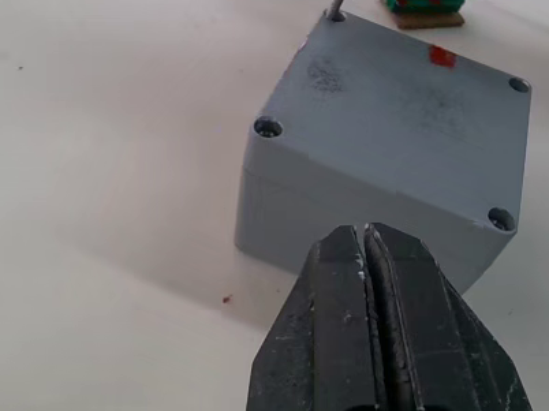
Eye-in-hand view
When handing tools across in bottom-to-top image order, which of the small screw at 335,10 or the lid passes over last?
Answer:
The small screw.
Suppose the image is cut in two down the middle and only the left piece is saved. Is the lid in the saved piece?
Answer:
No.
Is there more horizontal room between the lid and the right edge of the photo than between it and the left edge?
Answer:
No.
